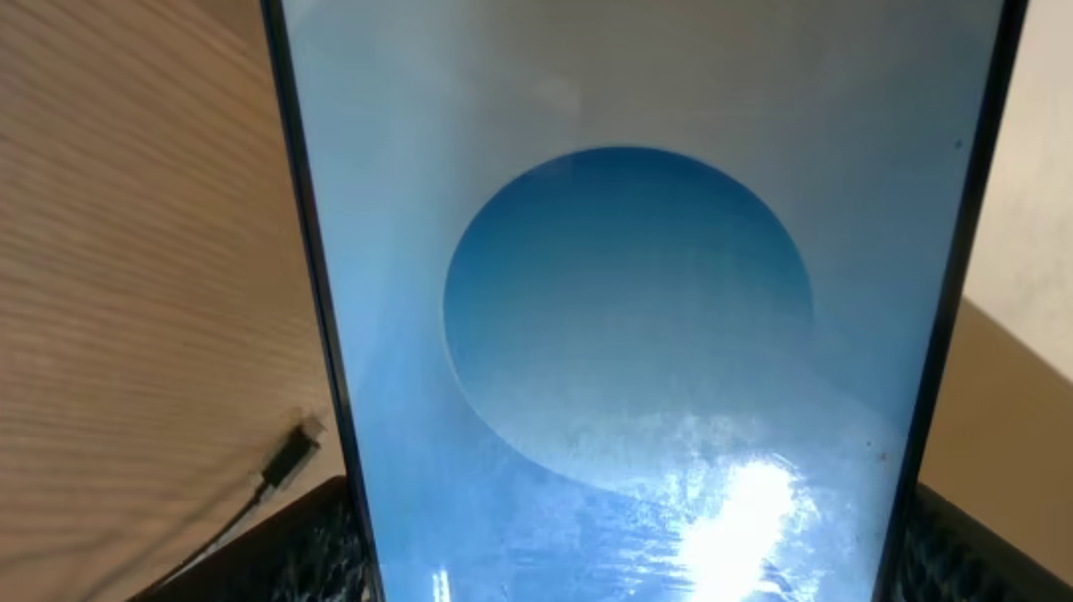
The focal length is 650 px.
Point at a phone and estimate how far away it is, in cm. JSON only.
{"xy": [642, 128], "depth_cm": 6.9}
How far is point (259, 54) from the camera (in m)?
0.151
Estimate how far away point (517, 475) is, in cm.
8.4
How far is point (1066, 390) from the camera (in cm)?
85.5
